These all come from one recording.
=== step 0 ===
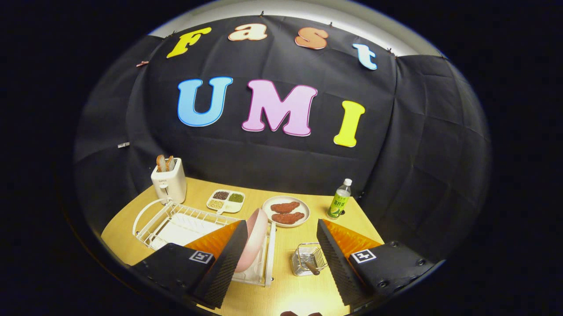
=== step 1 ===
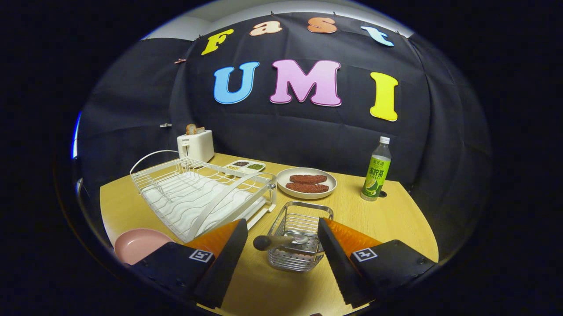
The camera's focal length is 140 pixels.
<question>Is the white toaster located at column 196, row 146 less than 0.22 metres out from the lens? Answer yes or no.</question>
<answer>no</answer>
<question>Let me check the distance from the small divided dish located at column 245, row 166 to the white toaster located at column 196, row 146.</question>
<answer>About 0.237 metres.</answer>
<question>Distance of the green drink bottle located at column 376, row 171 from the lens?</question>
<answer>Roughly 0.333 metres.</answer>
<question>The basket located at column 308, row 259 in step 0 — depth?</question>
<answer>Maybe 0.313 metres.</answer>
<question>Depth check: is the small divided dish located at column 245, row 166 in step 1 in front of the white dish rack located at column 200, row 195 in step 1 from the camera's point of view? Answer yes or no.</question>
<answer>no</answer>
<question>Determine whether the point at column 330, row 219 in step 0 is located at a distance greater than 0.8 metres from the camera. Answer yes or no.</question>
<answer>no</answer>
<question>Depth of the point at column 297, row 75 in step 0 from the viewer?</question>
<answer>Maybe 0.585 metres.</answer>
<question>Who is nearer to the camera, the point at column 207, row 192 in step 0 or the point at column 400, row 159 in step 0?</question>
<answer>I'd say the point at column 207, row 192 in step 0.</answer>
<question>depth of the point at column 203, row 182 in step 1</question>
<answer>The camera is 0.414 metres from the point at column 203, row 182 in step 1.</answer>
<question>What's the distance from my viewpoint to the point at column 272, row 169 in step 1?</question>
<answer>About 0.569 metres.</answer>
